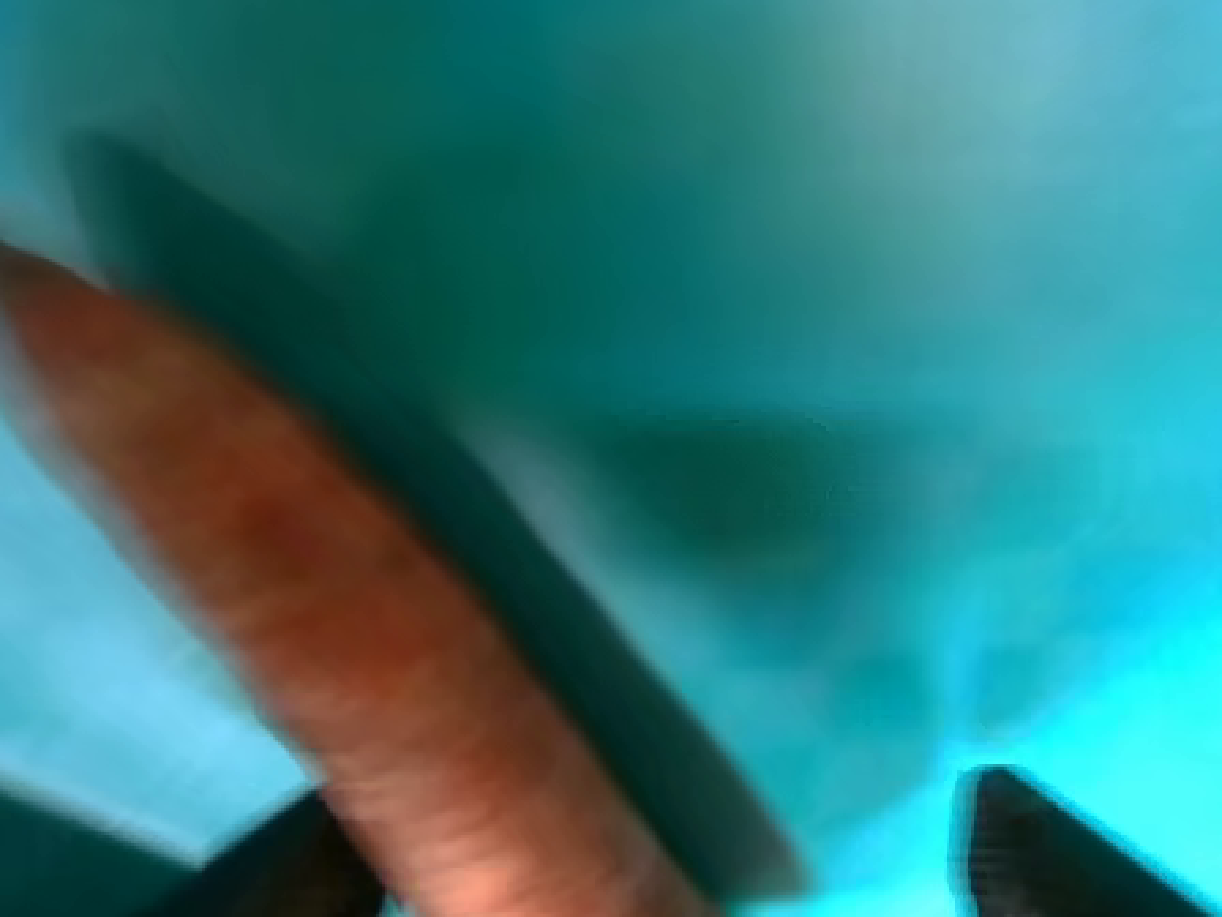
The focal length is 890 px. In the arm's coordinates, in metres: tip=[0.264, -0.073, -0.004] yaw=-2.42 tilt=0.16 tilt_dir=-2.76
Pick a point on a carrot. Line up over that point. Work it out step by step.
Carrot: pixel (503, 839)
Going straight down, the gripper lands at: (668, 757)
Gap right in the picture ≈ -0.017 m
Gap up in the picture ≈ 0.012 m (measured in the arm's xy plane; from this camera angle, the point appears below the landing spot)
Picture right, in the arm's axes = (cos(yaw), sin(yaw)) = (cos(-2.42), sin(-2.42)) = (-0.751, -0.661)
Picture up, in the arm's axes = (-sin(yaw), cos(yaw)) = (0.661, -0.751)
Move = gap right · picture right + gap up · picture up = -0.017 · (-0.751, -0.661) + 0.012 · (0.661, -0.751) = (0.021, 0.002) m
Target = tip + move = (0.264, -0.073) + (0.021, 0.002) = (0.285, -0.071) m
Length of the move = √(0.021² + 0.002²) = 0.021 m
Lined up before moving (within 0.02 m)? 0.021 ≥ 0.02, so no
